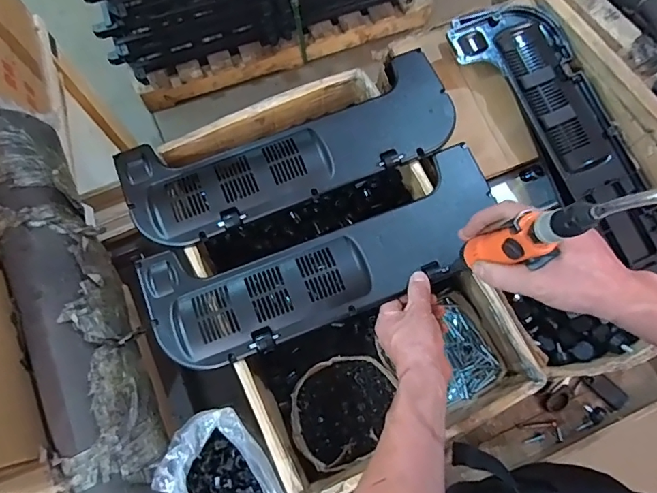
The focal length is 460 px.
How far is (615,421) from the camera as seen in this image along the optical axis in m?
0.745

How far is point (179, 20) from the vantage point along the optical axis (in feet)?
5.181

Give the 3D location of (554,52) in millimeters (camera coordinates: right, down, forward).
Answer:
(355, -306, 726)

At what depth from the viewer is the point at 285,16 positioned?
1455mm

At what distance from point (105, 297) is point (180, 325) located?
125mm

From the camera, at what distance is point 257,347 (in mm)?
578

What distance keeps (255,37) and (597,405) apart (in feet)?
4.919

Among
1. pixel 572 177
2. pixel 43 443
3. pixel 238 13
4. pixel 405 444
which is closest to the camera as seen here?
pixel 405 444

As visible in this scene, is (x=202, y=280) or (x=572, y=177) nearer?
(x=202, y=280)

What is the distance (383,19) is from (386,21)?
1.4 centimetres

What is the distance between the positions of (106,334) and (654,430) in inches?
32.67

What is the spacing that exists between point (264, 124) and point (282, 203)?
0.563 ft

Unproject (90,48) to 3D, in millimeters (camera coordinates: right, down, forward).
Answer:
(-934, -781, 1815)

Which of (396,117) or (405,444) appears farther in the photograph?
(396,117)

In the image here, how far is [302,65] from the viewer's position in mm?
1742

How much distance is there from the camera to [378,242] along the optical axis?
618 mm

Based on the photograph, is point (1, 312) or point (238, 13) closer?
point (1, 312)

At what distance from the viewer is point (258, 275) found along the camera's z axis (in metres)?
0.591

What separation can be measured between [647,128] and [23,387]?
0.952 metres

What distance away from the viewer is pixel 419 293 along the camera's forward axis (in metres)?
0.575

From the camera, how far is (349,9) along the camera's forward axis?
1.625 m

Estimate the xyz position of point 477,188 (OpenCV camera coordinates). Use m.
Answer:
(0.205, -0.080, 0.635)

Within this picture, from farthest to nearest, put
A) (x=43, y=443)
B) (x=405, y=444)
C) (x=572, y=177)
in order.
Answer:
1. (x=572, y=177)
2. (x=43, y=443)
3. (x=405, y=444)
